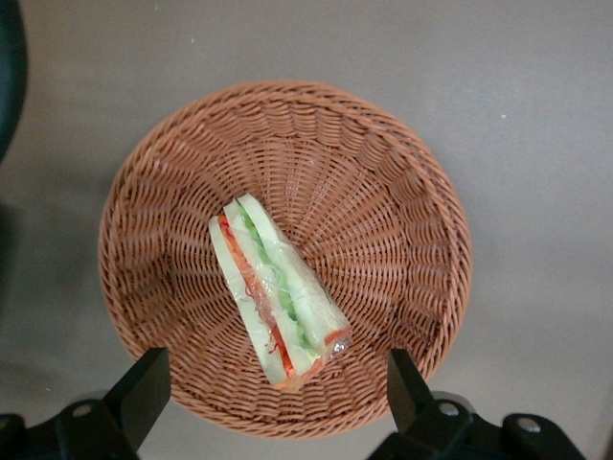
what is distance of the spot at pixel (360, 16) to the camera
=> Around 0.298 meters.
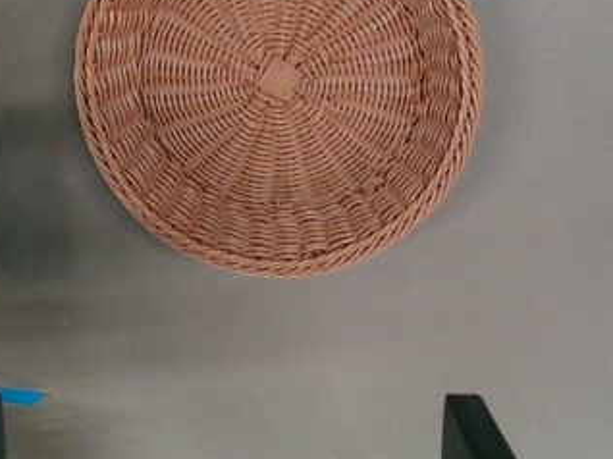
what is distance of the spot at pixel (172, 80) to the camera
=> Around 0.569 meters.
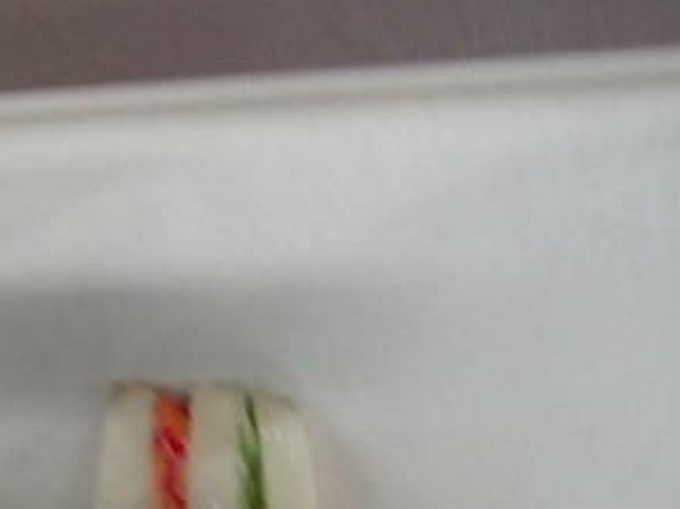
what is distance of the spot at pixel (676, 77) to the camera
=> Around 0.214 meters.
